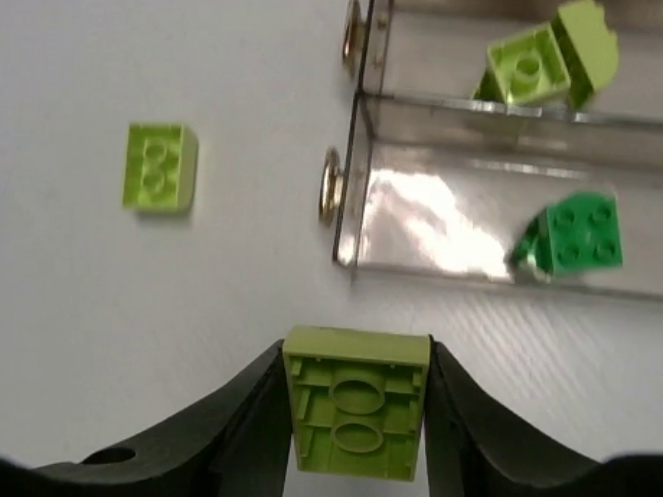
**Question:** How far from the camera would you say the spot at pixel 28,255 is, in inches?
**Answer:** About 13.5 inches from the camera.

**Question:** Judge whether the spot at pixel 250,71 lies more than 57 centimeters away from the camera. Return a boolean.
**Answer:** false

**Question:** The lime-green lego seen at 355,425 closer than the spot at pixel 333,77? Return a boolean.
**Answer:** true

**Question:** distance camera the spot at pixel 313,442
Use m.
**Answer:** Roughly 0.145 meters.

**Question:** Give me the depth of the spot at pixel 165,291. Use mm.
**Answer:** Approximately 327 millimeters.

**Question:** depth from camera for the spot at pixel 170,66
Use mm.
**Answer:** 349 millimeters or so.

